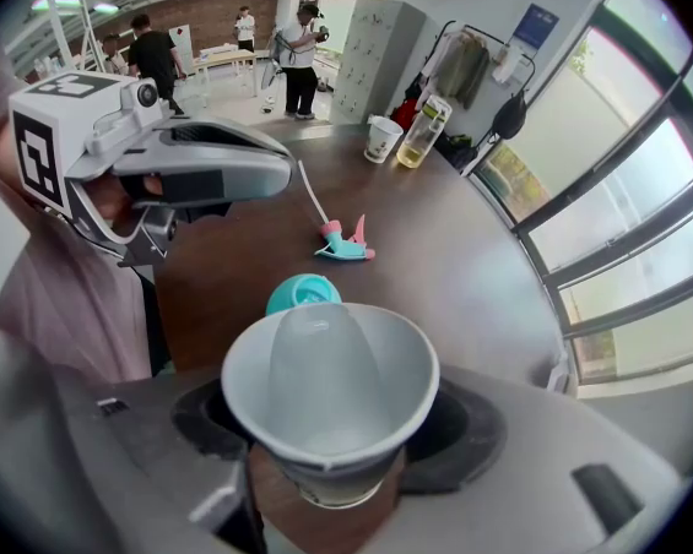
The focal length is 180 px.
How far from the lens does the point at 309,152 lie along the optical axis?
35.0 cm

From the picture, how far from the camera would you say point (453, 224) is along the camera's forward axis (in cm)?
38.5

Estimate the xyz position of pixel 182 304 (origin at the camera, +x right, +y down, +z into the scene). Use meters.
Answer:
(-0.218, 0.040, 0.192)

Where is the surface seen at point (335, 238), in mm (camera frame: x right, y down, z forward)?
(-16, -56, 263)

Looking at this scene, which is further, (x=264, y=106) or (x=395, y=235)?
(x=264, y=106)

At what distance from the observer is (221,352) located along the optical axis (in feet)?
0.62

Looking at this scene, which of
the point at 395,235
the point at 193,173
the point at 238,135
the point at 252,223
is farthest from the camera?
the point at 395,235

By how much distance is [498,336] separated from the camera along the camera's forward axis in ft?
1.03

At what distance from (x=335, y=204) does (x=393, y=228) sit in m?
0.11

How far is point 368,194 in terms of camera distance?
34.5 centimetres

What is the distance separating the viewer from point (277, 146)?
0.10 m

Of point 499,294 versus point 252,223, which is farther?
point 499,294

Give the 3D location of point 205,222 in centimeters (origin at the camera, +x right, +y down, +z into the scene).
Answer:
(-22.2, -8.5, 23.7)

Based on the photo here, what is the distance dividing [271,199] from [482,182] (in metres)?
2.73

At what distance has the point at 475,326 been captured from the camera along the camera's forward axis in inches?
11.98

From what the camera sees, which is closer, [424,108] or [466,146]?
[424,108]

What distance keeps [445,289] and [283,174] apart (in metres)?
0.32

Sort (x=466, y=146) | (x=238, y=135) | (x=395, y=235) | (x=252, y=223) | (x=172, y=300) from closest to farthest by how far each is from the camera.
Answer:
1. (x=238, y=135)
2. (x=172, y=300)
3. (x=252, y=223)
4. (x=395, y=235)
5. (x=466, y=146)

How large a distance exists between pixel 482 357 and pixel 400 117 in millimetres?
2439

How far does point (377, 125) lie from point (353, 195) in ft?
0.55

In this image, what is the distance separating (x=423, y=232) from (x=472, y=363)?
0.850ft

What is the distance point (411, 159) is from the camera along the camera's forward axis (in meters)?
0.40

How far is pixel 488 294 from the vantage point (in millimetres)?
342
